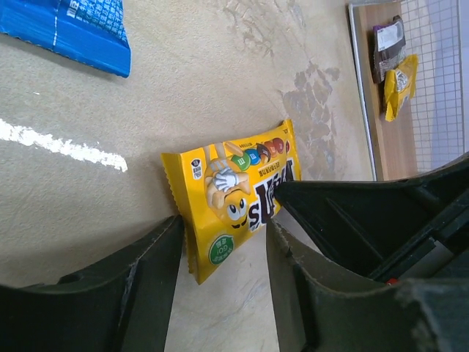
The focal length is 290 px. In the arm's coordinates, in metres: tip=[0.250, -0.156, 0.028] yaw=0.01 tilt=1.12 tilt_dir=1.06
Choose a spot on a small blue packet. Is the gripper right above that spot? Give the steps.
Small blue packet: pixel (83, 31)
Where the gripper would land: (223, 225)
Offset right in the picture ≈ -0.068 m
Offset up in the picture ≈ 0.079 m
Picture right, in the arm's axes = (cos(yaw), sin(yaw)) = (cos(0.01), sin(0.01)) = (1.000, 0.010)
Picture up, in the arm's axes = (-sin(yaw), cos(yaw)) = (-0.010, 1.000)
Move = offset right · picture right + offset up · picture up = -0.068 · (1.000, 0.010) + 0.079 · (-0.010, 1.000) = (-0.069, 0.078) m
Target = tip + move = (0.250, -0.156) + (-0.069, 0.078) = (0.181, -0.078) m
Distance to move = √((-0.069)² + 0.078²) = 0.104 m
Lined up (within 0.02 m)? 0.104 ≥ 0.02, so no
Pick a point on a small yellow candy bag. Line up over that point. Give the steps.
Small yellow candy bag: pixel (399, 84)
Where the gripper would land: (223, 225)
Offset right in the picture ≈ 0.270 m
Offset up in the picture ≈ 0.147 m
Picture right, in the arm's axes = (cos(yaw), sin(yaw)) = (cos(0.01), sin(0.01)) = (1.000, 0.010)
Picture up, in the arm's axes = (-sin(yaw), cos(yaw)) = (-0.010, 1.000)
Move = offset right · picture right + offset up · picture up = 0.270 · (1.000, 0.010) + 0.147 · (-0.010, 1.000) = (0.269, 0.150) m
Target = tip + move = (0.250, -0.156) + (0.269, 0.150) = (0.519, -0.006) m
Distance to move = √(0.269² + 0.150²) = 0.308 m
Lined up already (within 0.02 m)? 0.308 ≥ 0.02, so no
